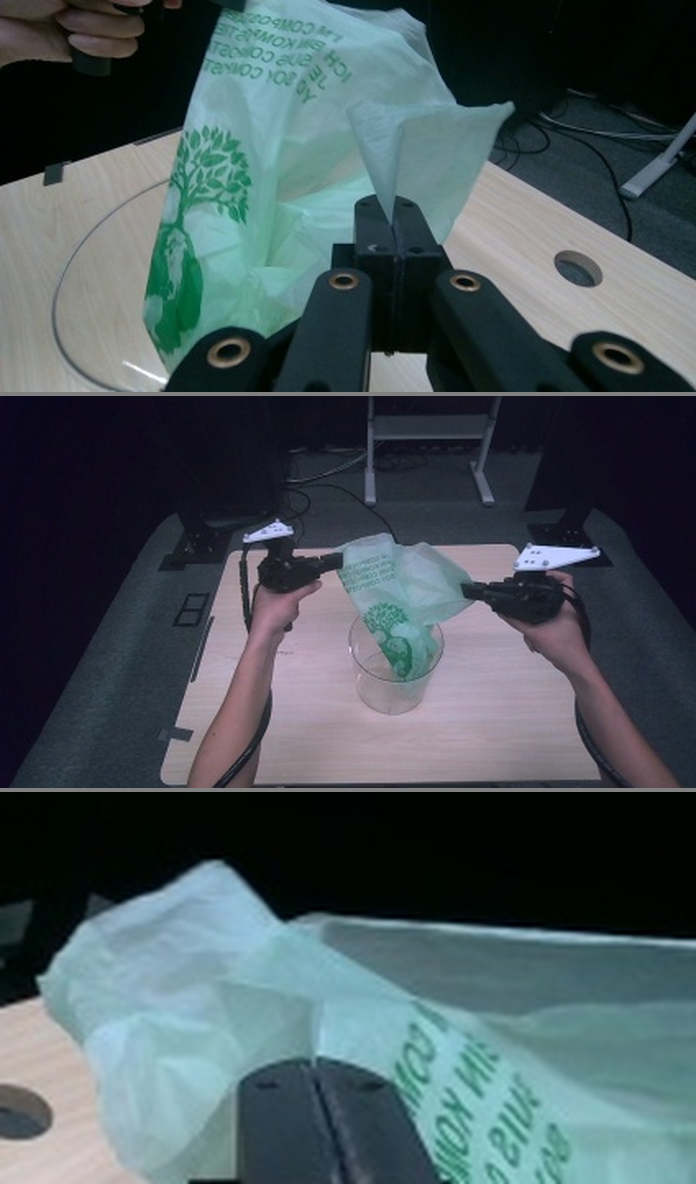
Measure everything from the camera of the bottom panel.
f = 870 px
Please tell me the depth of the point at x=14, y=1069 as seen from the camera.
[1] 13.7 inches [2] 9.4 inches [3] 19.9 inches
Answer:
[3] 19.9 inches
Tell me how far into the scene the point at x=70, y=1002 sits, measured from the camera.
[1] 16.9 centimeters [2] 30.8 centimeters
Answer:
[1] 16.9 centimeters
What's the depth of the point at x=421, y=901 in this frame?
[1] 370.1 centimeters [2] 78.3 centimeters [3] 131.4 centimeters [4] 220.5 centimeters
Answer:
[3] 131.4 centimeters
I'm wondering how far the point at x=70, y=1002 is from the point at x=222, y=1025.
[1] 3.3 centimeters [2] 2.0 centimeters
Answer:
[1] 3.3 centimeters
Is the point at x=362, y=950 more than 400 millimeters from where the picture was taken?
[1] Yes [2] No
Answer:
[2] No
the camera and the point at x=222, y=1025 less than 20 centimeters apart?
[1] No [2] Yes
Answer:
[2] Yes
